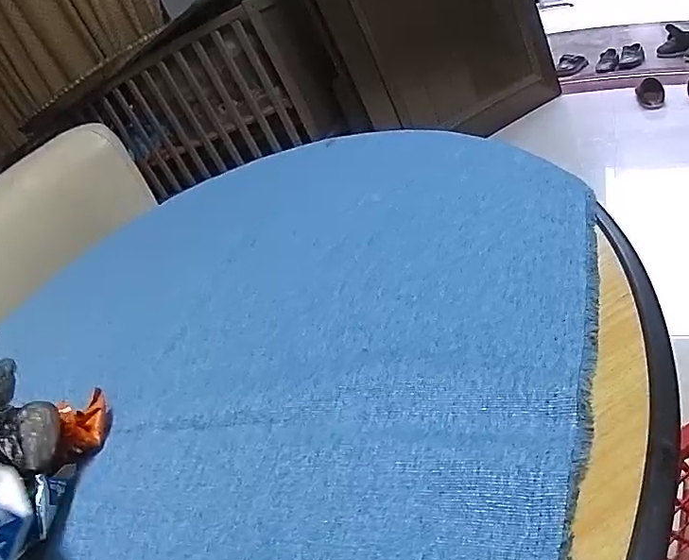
Between the spot at pixel (81, 414) and the spot at pixel (637, 550), the nearer to the camera turns out to be the spot at pixel (637, 550).
Comparing the spot at pixel (313, 387) and the spot at pixel (371, 449), the more distant object is the spot at pixel (313, 387).
distance from the spot at pixel (363, 22) to the spot at pixel (212, 534) is roughly 71 in
Seen from the camera, the spot at pixel (363, 22) lies further off than the spot at pixel (212, 534) by about 60 in.
The spot at pixel (148, 424) sits 14 in from the camera.
